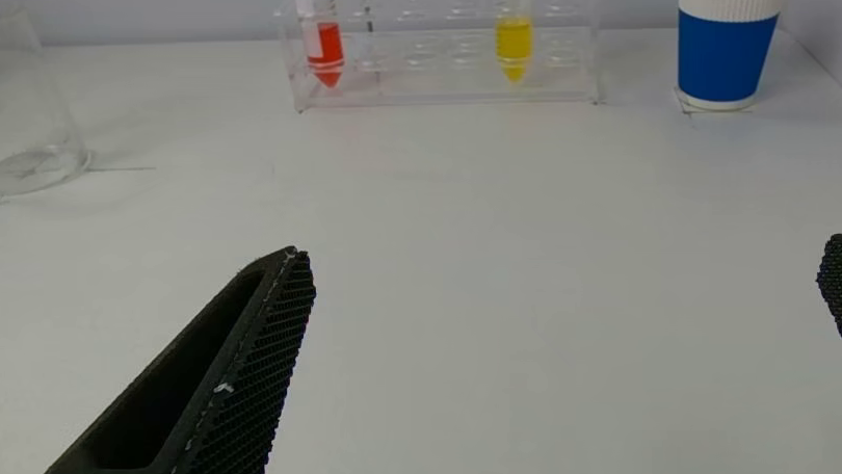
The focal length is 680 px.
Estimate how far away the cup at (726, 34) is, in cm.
46.1
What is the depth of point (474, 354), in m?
0.31
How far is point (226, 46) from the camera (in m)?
0.65
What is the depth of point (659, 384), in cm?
29.0
